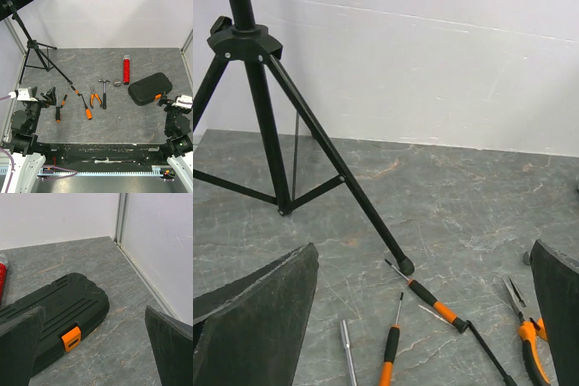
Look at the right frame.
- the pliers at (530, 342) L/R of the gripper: Right
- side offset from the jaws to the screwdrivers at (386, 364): Left 4 centimetres
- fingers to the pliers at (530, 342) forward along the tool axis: 7 centimetres
